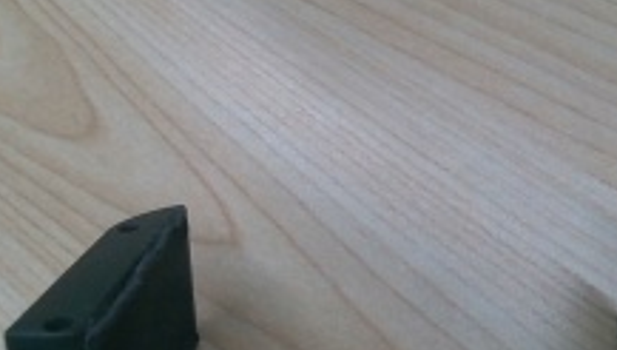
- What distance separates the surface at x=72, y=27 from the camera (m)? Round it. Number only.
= 0.15
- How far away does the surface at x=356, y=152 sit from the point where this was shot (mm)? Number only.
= 125
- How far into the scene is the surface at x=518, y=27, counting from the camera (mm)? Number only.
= 140
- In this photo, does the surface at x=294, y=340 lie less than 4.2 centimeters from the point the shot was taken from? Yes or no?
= no
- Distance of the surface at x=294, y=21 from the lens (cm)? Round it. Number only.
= 15
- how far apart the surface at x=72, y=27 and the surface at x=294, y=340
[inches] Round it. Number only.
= 4
